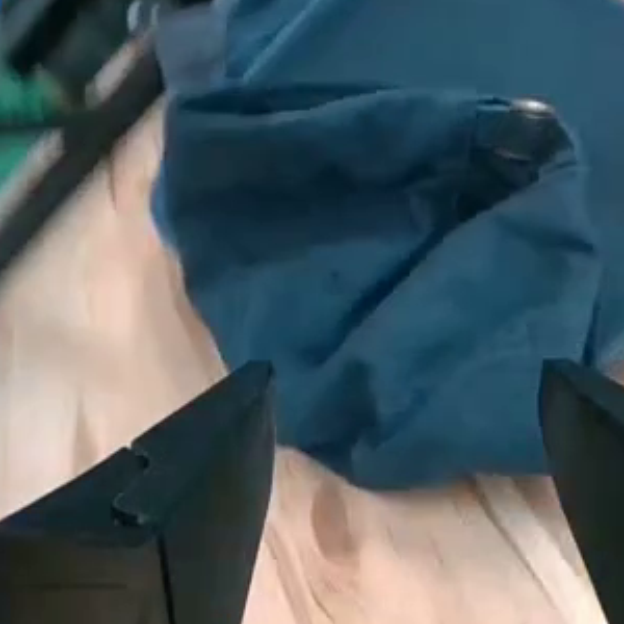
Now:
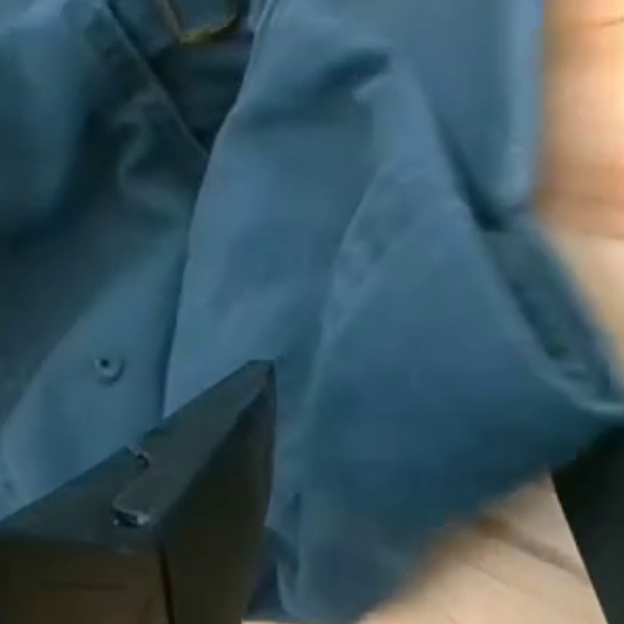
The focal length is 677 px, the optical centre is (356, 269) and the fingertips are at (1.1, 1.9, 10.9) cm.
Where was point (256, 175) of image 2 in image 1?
[487, 253]
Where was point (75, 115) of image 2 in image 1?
[418, 152]
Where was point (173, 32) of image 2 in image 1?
[495, 144]
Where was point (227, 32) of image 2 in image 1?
[523, 163]
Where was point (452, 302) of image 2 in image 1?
[540, 397]
